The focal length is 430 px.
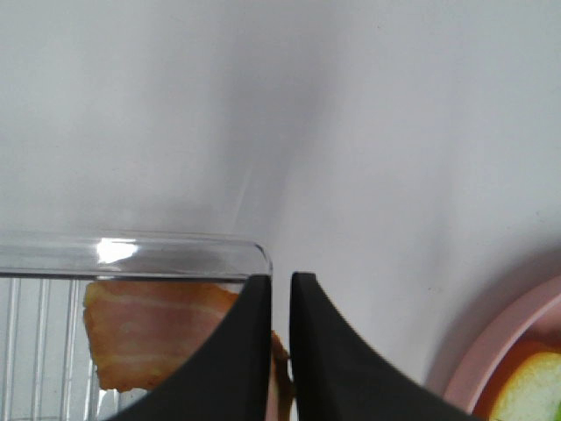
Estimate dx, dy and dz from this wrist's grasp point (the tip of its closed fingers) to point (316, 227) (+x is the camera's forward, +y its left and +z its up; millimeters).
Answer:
(78, -17, 15)

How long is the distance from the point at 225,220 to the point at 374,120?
83mm

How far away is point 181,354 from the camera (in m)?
0.18

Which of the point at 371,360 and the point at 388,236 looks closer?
the point at 371,360

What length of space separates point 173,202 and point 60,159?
0.05m

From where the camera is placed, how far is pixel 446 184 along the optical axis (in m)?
0.21

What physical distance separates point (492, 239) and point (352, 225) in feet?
0.24

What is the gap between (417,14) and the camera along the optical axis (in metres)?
0.20

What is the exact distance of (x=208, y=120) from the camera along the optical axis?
0.612 feet

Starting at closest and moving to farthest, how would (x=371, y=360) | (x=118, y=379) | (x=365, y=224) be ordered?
(x=371, y=360), (x=118, y=379), (x=365, y=224)

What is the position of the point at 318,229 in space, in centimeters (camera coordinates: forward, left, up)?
(19.9, -1.8, -1.8)

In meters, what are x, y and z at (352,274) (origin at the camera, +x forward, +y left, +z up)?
(0.203, -0.035, -0.039)

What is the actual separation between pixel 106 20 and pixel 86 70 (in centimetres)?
2.2

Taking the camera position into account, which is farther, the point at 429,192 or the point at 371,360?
the point at 429,192

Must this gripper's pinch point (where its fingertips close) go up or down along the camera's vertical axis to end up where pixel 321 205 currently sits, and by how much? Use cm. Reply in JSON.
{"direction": "up", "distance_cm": 2.5}

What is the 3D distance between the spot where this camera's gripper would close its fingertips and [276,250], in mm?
75

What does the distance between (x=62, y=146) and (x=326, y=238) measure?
0.12 metres

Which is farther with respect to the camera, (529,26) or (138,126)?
(529,26)

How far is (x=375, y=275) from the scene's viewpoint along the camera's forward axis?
0.675ft

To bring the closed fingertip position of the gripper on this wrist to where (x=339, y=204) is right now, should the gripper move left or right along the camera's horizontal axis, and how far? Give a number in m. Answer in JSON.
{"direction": "right", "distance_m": 0.028}

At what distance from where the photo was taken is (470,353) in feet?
0.66

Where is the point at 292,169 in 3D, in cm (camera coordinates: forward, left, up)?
(19.5, -0.6, 1.0)

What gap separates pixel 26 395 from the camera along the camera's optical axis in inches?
6.93

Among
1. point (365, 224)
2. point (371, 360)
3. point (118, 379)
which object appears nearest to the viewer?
point (371, 360)

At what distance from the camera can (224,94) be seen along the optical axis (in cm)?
18.7

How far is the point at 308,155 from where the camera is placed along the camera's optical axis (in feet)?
0.64

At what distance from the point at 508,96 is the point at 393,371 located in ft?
0.62
